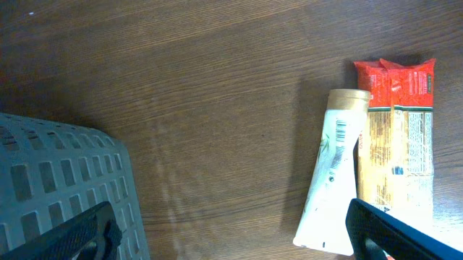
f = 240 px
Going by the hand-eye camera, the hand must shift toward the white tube down.
